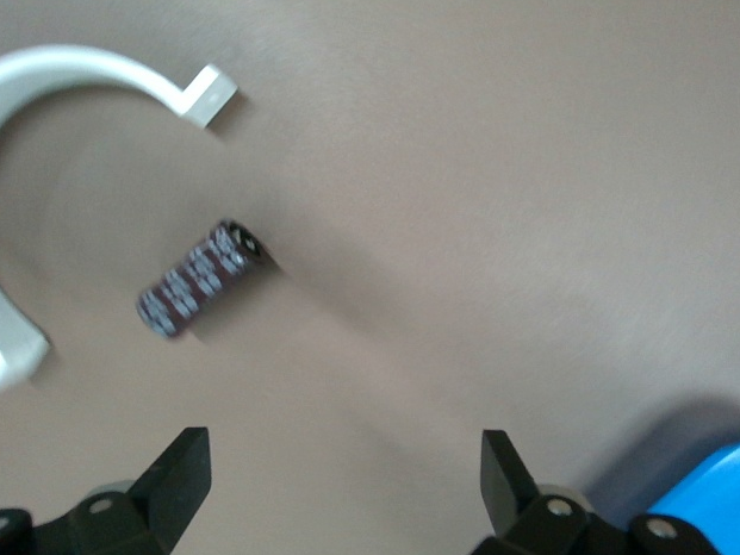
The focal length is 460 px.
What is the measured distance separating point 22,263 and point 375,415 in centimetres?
20.8

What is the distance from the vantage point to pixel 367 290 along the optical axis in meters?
0.242

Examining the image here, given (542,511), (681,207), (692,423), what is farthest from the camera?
(692,423)

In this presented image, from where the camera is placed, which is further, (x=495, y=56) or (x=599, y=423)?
(x=599, y=423)

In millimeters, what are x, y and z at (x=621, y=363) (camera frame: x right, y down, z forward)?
(134, 46, 243)

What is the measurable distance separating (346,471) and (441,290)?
0.385 ft

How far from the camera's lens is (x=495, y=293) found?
239mm

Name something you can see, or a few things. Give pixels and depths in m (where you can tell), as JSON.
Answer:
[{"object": "dark cylindrical capacitor", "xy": [203, 280], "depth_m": 0.217}, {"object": "white C-shaped ring", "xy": [62, 79]}]

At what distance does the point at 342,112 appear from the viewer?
226 mm

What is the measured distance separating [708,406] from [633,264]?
0.299ft

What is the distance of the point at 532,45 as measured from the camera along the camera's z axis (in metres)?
0.217

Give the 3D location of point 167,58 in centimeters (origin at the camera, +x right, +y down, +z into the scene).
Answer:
(-9.9, -10.7, 22.5)

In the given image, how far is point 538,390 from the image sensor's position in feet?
0.812

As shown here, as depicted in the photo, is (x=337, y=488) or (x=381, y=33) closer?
(x=381, y=33)

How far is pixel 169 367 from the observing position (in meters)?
0.255

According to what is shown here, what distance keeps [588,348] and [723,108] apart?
0.434 ft

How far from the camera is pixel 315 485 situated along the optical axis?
264 millimetres

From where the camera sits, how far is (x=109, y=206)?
0.240 m
